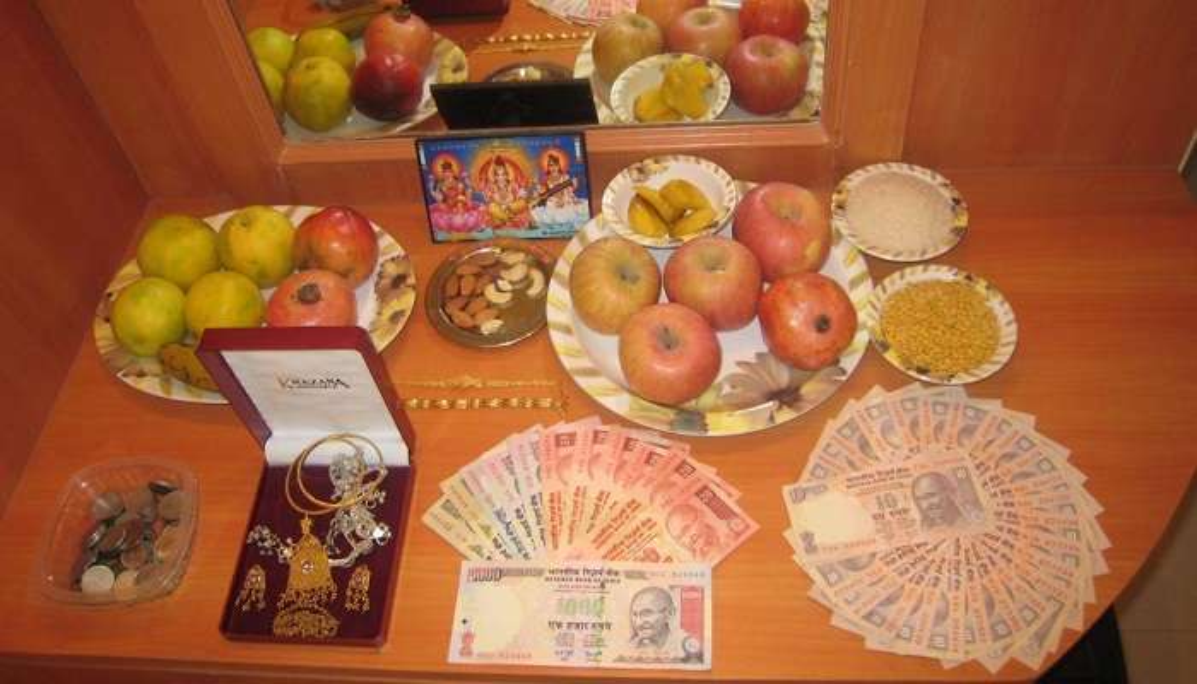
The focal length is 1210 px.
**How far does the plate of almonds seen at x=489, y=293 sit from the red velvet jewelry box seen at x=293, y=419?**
Around 7.6 inches, point to point.

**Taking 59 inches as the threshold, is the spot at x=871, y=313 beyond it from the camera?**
No

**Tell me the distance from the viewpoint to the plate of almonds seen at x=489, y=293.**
Roughly 38.8 inches.

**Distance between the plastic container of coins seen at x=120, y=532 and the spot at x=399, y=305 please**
Just about 10.5 inches.

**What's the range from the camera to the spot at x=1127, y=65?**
Roughly 36.5 inches from the viewpoint.

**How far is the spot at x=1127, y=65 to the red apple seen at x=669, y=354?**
Approximately 16.5 inches.

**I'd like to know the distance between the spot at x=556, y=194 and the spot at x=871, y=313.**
About 10.7 inches apart.

